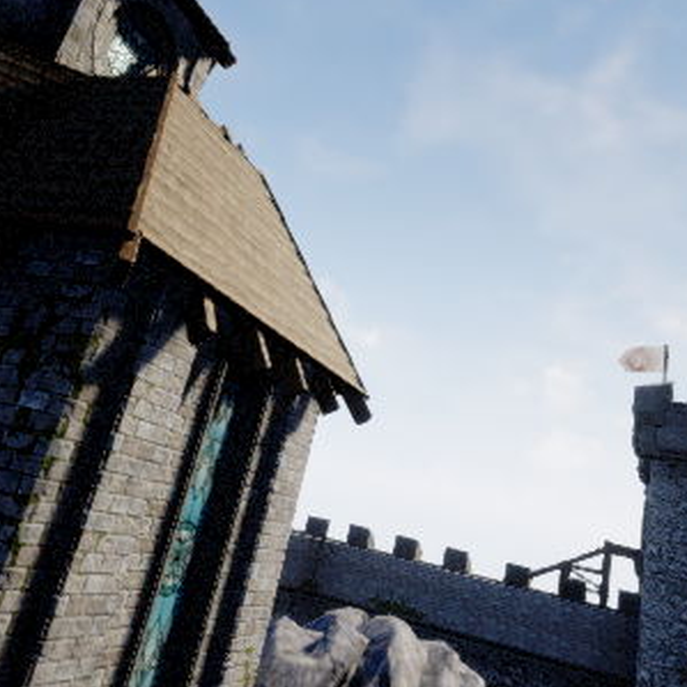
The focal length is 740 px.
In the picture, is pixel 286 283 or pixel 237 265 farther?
pixel 286 283

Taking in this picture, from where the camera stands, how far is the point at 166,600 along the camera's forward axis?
32.6ft

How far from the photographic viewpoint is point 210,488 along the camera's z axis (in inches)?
411

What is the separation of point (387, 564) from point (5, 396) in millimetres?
36008

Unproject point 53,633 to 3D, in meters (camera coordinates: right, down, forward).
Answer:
(-2.63, 2.56, 7.55)

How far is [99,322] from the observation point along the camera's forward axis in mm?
7620

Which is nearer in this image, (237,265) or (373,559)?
(237,265)

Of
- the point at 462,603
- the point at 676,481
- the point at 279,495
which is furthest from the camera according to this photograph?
the point at 462,603

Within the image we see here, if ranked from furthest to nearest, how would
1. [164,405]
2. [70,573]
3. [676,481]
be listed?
[676,481], [164,405], [70,573]

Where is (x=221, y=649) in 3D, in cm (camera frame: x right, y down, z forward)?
(-158, 394, 1086)

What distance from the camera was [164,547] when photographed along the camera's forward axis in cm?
924

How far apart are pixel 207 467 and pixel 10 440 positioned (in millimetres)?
3216

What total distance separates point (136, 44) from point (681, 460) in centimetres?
3118

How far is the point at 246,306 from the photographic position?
9130mm

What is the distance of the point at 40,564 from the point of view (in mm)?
7497

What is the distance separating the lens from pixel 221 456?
10.6m

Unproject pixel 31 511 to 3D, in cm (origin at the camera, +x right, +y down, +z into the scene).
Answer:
(-282, 144, 727)

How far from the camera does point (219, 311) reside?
9.57m

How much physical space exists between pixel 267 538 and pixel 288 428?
1.54 metres

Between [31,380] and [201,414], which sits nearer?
[31,380]

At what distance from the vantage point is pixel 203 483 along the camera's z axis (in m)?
10.2

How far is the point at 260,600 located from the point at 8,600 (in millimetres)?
4802

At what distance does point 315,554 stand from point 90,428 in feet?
120
